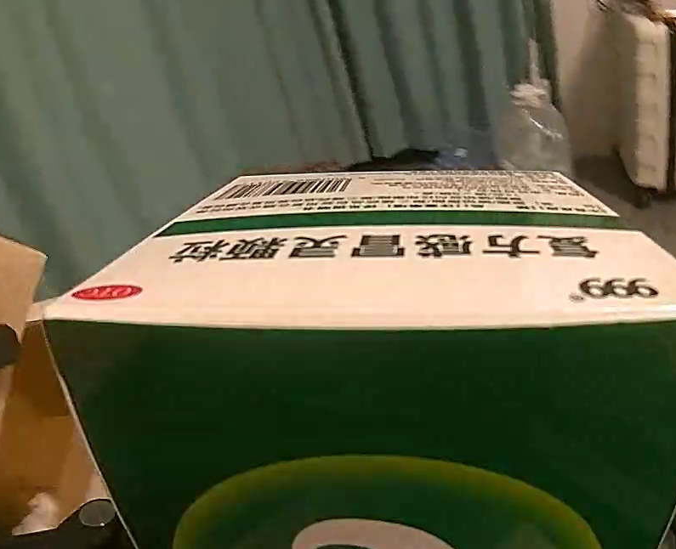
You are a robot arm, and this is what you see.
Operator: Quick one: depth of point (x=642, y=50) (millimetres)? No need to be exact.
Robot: Approximately 1238 millimeters.
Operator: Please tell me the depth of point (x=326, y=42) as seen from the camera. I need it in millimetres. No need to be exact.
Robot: Approximately 1923 millimeters.
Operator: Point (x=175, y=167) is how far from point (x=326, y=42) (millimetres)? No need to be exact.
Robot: Approximately 1028 millimeters.
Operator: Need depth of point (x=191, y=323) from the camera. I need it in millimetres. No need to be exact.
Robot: Approximately 53 millimeters.
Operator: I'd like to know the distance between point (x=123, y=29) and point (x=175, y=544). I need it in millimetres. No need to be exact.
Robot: Approximately 1192 millimeters.
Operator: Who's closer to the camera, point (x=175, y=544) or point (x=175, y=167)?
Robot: Point (x=175, y=544).
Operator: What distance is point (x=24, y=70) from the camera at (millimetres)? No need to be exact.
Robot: Approximately 788 millimeters.
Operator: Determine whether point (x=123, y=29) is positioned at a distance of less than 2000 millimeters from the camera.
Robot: Yes.
